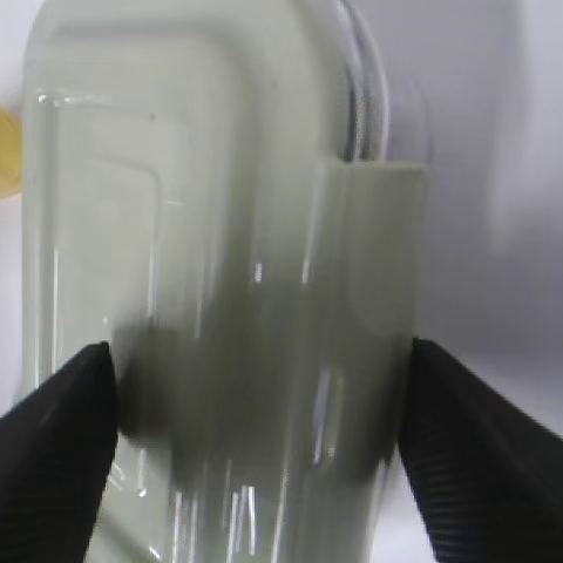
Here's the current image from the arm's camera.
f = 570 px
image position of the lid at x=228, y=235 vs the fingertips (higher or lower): higher
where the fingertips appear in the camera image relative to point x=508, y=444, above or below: above
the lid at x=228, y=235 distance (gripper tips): 3.7 centimeters
